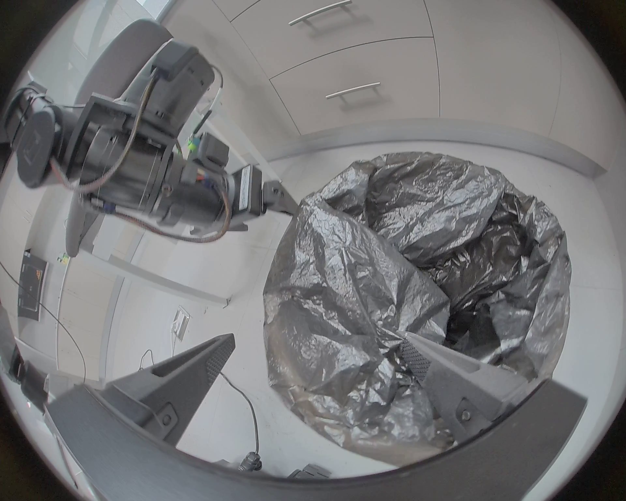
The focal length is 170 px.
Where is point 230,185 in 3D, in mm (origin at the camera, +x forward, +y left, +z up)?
(138, 75, 58)

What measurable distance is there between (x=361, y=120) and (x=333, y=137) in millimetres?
159

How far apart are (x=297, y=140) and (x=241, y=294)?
1.957 feet

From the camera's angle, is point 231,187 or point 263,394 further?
point 263,394

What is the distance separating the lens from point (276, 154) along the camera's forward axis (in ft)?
2.368

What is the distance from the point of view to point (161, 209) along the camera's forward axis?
95mm

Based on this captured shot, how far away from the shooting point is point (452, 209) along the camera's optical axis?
108mm

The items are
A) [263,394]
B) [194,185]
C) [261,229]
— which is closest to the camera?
[194,185]

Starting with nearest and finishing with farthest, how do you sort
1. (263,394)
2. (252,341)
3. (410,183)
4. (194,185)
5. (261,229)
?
(194,185)
(410,183)
(263,394)
(252,341)
(261,229)

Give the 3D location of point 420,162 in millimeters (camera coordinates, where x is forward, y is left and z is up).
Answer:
(124, -95, 77)

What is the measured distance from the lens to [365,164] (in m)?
0.142

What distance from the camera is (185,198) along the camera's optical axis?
4.18 inches

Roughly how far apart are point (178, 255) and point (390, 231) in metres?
1.041

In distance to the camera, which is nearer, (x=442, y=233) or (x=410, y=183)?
(x=442, y=233)

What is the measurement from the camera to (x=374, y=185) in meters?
0.145

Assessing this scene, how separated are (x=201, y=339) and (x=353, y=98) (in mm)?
881

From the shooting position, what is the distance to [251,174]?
0.446 feet

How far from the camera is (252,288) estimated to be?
462mm

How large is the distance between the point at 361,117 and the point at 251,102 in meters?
0.374

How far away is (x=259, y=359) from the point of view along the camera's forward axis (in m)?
0.357

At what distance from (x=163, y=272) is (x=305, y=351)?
1.145 m

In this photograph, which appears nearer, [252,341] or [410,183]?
[410,183]

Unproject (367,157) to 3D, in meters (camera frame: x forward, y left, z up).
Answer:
(0.513, -0.186, 0.312)
